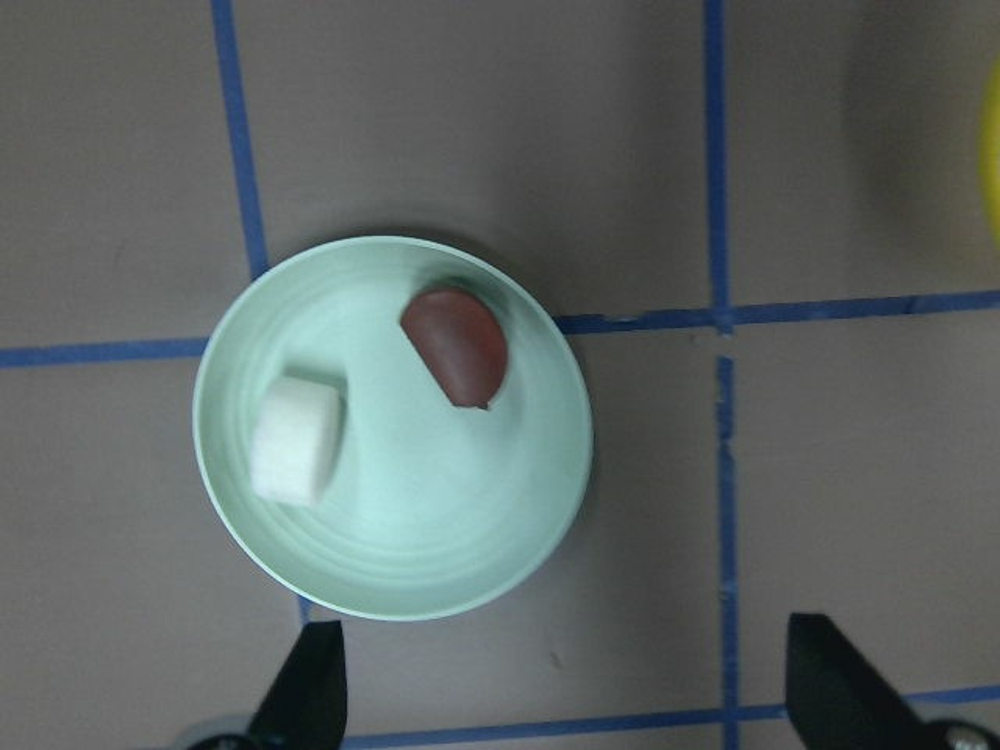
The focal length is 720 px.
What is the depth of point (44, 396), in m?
0.382
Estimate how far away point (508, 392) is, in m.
0.385
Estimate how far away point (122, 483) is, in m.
0.393
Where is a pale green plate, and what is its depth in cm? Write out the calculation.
Pixel: (449, 500)
Edges: (194, 428), (591, 428)
Size in the image = 591 - 194 = 397 px
True size ≈ 19.8 cm
Depth = focal length × true size / size in the image = 720 × 19.8 / 397 = 35.9 cm
